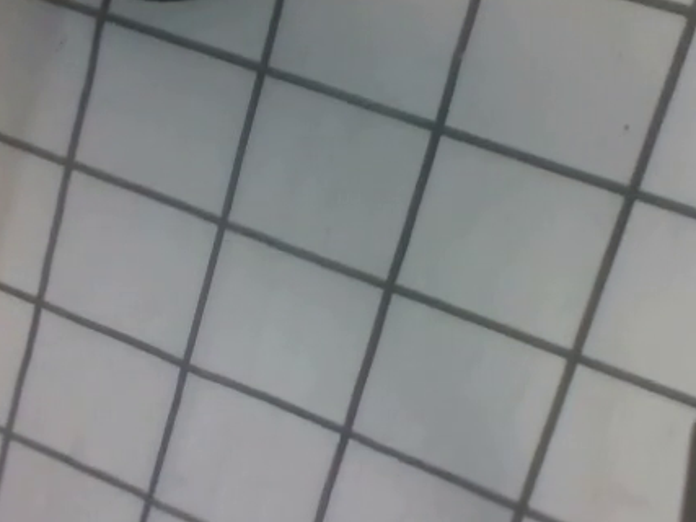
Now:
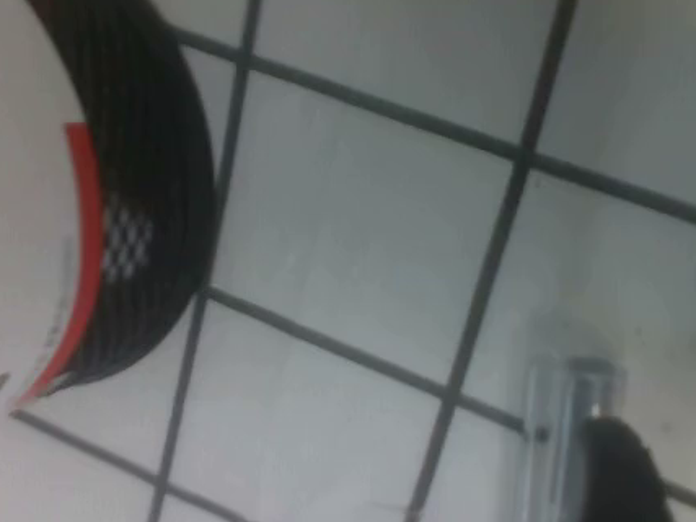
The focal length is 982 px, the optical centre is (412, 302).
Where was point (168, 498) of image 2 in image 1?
[264, 86]
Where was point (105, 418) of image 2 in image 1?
[216, 27]
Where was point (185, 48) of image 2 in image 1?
out of view
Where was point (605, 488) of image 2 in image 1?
on the gripper
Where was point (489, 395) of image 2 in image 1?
out of view
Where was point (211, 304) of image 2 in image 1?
out of view
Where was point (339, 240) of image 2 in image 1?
out of view
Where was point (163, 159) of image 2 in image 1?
out of view
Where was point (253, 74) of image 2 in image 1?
out of view
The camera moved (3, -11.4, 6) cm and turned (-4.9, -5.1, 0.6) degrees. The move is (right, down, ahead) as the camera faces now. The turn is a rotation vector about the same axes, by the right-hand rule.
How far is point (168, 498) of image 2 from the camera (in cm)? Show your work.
In image 1: (264, 86)
Lens distortion: small
With the camera's turn undone = (264, 86) rotated by (4.9, 5.1, -0.6) degrees = (347, 0)
Shift in y = 0 - 498 = -498 px
Pixels from centre = 0 - 302 = -302 px
Depth = (focal length * move down - pixels from centre * move ahead) / shift = (982 * (-11.4) - (-302) * 6) / (-498) = (-11194.8 - (-1812)) / (-498) = -9382.8 / (-498) = 18.8 cm
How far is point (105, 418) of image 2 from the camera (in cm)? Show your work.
In image 1: (216, 27)
Lens distortion: small
With the camera's turn undone = (216, 27) rotated by (4.9, 5.1, -0.6) degrees = (298, -60)
Shift in y = -60 - 418 = -478 px
Pixels from centre = -60 - 302 = -362 px
Depth = (focal length * move down - pixels from centre * move ahead) / shift = (982 * (-11.4) - (-362) * 6) / (-478) = (-11194.8 - (-2172)) / (-478) = -9022.8 / (-478) = 18.9 cm
